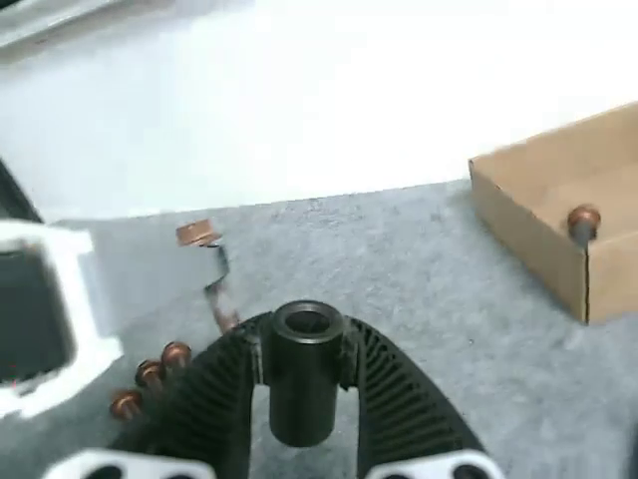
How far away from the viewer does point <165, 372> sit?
12.6 in
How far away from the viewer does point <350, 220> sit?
17.6 in
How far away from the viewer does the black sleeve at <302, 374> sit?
4.2 in
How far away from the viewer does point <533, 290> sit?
11.5 in
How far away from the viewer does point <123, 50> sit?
19.5 in
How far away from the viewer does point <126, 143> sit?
22.5 in
